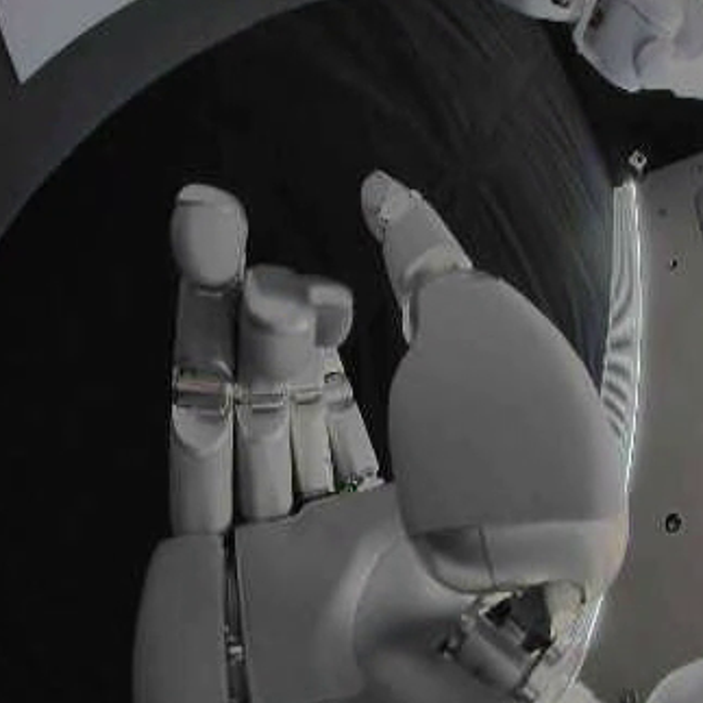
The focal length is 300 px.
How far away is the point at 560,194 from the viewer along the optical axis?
1.21 meters

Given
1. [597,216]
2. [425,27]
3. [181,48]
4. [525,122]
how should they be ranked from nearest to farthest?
[181,48], [425,27], [525,122], [597,216]

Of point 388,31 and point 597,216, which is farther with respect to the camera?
point 597,216

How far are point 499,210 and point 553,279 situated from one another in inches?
17.05

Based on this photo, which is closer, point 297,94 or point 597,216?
point 297,94

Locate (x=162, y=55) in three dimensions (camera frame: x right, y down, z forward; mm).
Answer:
(-157, -179, 157)

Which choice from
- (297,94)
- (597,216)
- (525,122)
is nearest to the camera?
(297,94)

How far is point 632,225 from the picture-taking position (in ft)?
4.68

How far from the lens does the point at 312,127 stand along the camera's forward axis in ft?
2.14

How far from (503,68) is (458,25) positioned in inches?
12.71

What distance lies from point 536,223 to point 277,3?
49.91 inches

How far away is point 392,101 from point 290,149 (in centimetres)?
38.9

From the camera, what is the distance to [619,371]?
1.17 m

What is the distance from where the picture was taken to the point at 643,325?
111.1cm

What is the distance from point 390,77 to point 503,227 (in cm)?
60.6

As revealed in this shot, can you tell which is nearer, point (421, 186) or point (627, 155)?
point (421, 186)

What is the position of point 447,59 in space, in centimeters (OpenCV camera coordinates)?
(36.3, -92.7, 88.4)

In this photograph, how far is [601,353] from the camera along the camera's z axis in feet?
4.39

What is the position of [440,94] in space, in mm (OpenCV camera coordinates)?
(310, -743, 857)

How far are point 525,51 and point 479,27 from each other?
1.614ft

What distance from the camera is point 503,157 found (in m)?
1.00

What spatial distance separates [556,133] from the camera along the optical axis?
49.37 inches

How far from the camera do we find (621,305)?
130.6 cm
